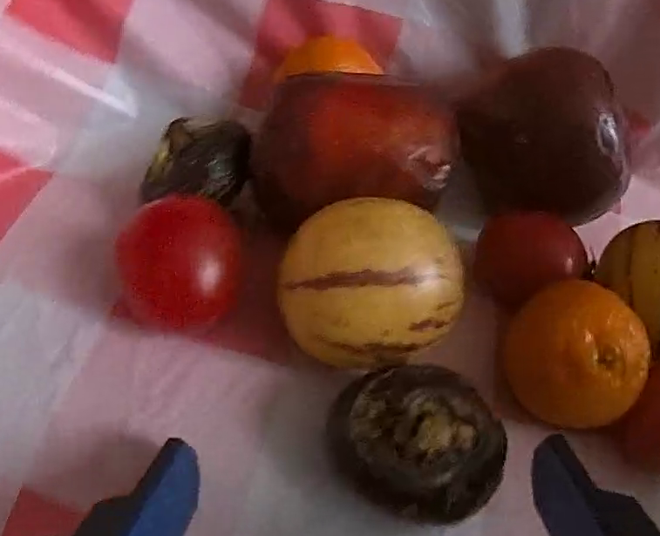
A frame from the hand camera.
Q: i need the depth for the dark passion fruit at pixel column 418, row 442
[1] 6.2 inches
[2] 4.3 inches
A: 2
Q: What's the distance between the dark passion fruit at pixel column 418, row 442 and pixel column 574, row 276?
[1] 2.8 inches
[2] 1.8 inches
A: 1
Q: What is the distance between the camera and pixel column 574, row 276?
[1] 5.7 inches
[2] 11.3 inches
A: 1
